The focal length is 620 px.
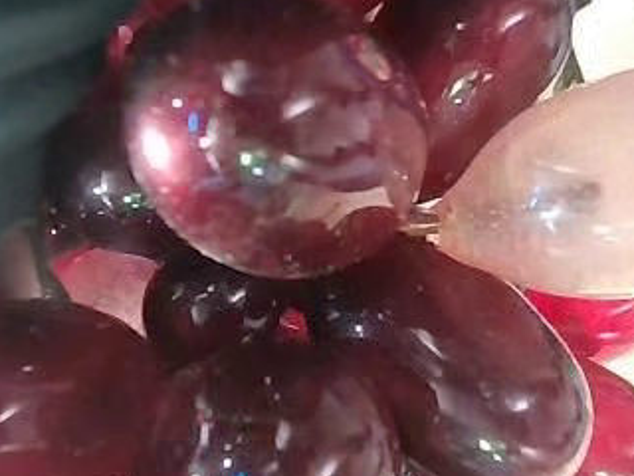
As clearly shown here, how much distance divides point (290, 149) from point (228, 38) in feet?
0.039

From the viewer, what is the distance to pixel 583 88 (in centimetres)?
8.4

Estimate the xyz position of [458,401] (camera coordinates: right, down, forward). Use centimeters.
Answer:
(1.5, 1.8, 6.8)

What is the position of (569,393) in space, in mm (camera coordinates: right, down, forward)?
(28, 18, 71)

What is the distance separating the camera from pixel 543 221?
0.262 feet

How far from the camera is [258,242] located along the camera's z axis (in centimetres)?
6.3

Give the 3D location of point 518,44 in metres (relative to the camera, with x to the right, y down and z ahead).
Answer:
(0.025, -0.024, 0.079)

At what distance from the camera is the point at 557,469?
0.070 metres

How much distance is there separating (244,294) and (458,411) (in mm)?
28

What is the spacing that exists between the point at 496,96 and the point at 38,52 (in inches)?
2.09

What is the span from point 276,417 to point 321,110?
0.031m

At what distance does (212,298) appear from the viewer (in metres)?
0.077

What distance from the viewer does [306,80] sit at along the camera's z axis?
0.059 m

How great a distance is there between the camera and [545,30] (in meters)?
0.080

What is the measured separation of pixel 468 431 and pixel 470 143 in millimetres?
36

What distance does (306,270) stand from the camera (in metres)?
0.068

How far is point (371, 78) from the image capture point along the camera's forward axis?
2.48 inches
